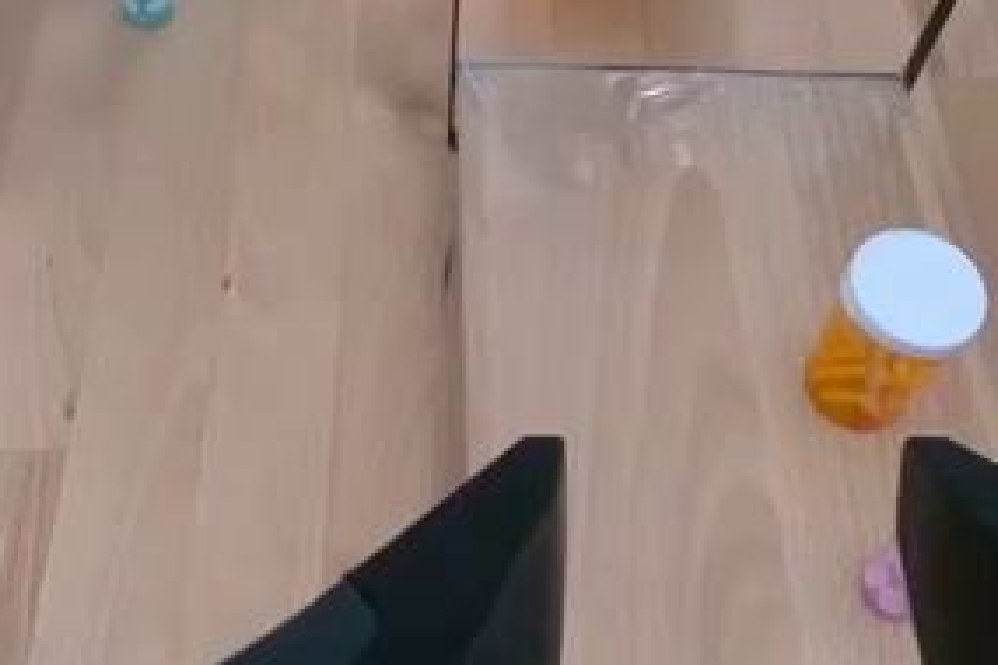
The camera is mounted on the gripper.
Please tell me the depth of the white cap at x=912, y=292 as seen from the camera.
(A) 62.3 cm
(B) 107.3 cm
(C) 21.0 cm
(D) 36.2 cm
D
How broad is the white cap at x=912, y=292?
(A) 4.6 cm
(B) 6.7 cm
A
